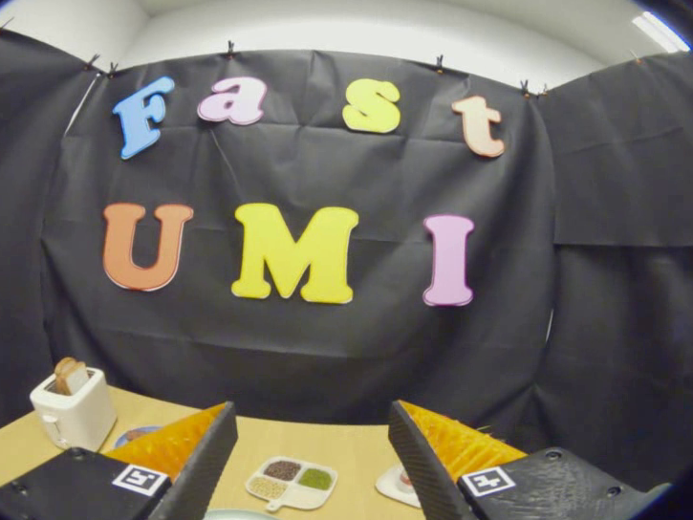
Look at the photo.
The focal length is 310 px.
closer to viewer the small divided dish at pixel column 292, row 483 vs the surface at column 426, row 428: surface at column 426, row 428
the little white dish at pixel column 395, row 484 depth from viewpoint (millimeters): 447
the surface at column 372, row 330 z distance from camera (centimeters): 84.4
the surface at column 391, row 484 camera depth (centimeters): 44.7
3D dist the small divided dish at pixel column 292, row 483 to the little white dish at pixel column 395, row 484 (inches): 8.1
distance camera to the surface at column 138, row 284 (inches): 29.4
